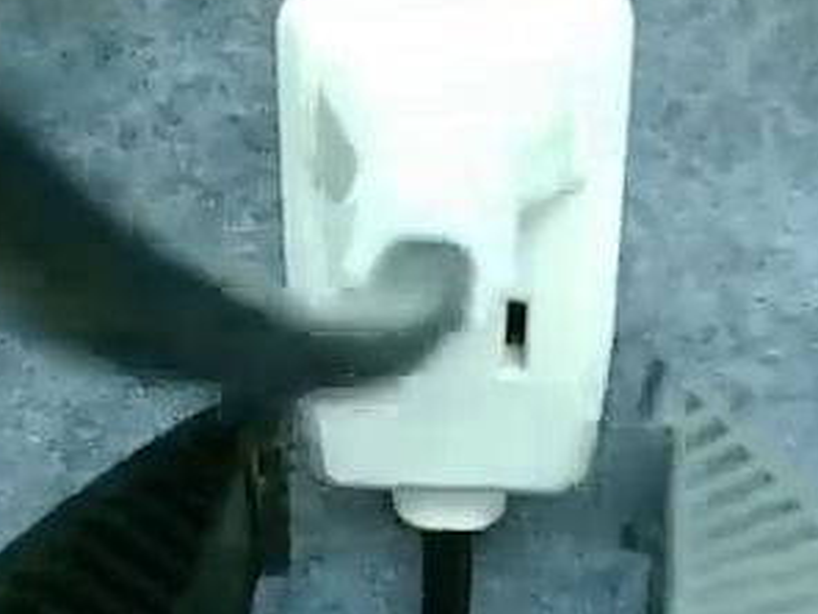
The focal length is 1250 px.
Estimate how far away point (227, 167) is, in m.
0.129
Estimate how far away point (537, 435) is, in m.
0.113
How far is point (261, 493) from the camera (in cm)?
11.9
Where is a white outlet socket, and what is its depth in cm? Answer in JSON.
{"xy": [451, 172], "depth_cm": 9.2}
